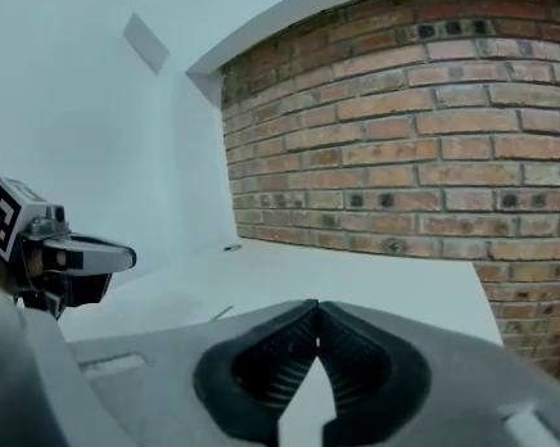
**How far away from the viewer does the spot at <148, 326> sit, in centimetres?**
about 32.3 centimetres

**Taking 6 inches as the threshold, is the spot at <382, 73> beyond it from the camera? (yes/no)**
yes

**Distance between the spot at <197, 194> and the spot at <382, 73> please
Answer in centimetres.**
about 69.7 centimetres

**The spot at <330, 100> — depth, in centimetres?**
about 44.9 centimetres

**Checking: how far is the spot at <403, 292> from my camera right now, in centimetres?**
about 31.5 centimetres

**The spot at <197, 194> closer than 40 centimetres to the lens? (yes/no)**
no

